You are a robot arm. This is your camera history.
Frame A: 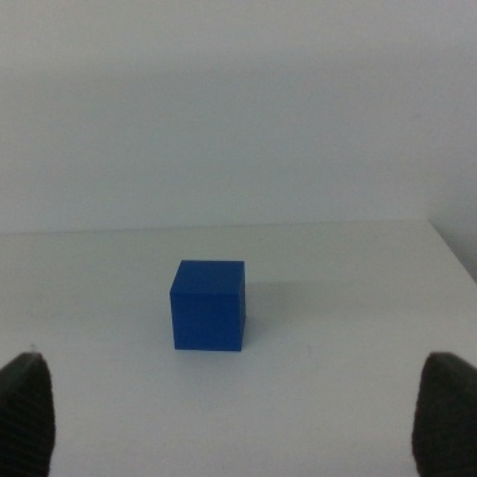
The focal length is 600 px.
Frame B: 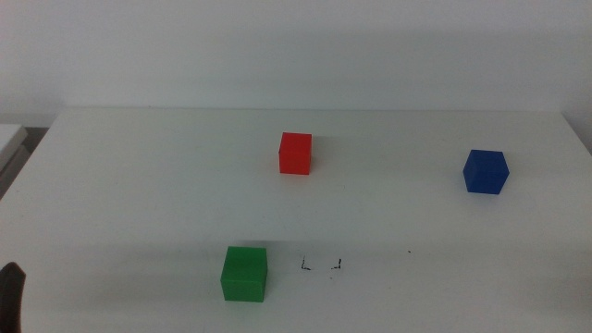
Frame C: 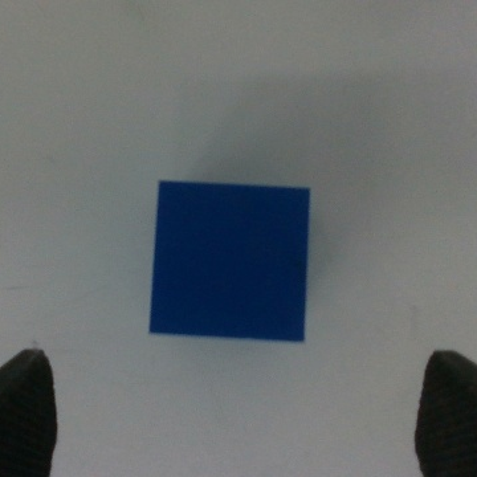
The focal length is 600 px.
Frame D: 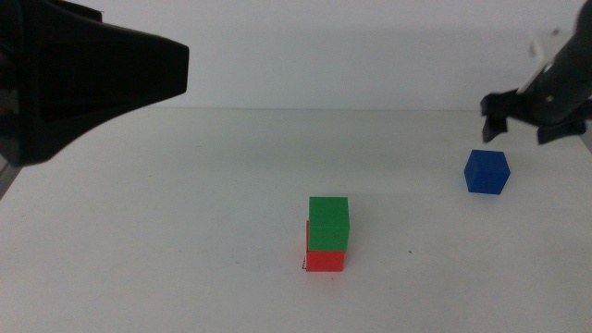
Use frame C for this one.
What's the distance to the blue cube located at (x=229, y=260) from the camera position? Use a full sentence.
The range from the camera to the blue cube located at (x=229, y=260) is 187 mm.
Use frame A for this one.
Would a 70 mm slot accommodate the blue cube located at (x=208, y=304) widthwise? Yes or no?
yes
